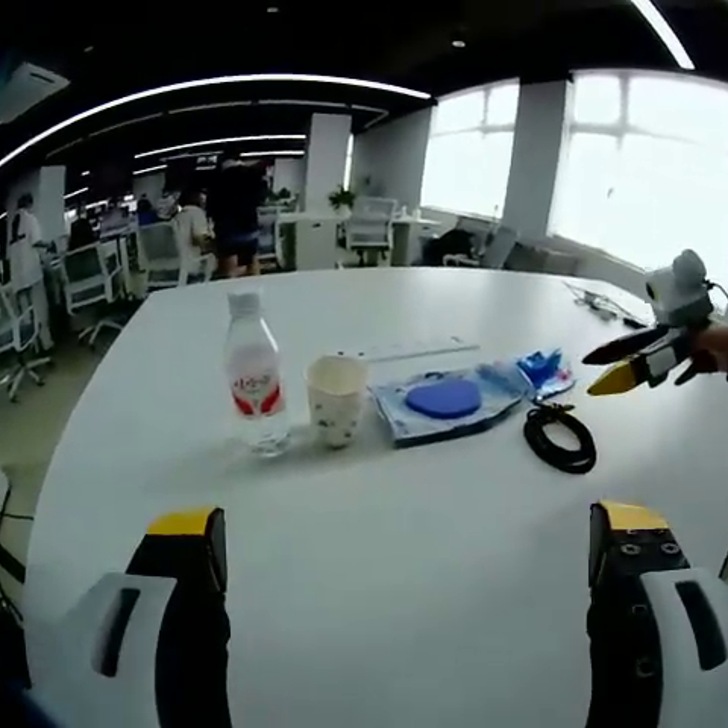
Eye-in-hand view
Panning which way, right or left, would be a mistake if you want the blue packet near (543, 369) centred in the shot? Left
Which side should I shove the blue packet near (543, 369) from, left or right, so it slides out of the frame across the closer side edge? Left
For a time-of-flight sensor at the lens, would the blue packet near (543, 369) or the paper cup return its echo earlier? Answer the paper cup or the blue packet near (543, 369). The paper cup
If a torch held at the camera lights two identical objects, which ends up lit more strongly, the blue packet near (543, 369) or the paper cup? The paper cup
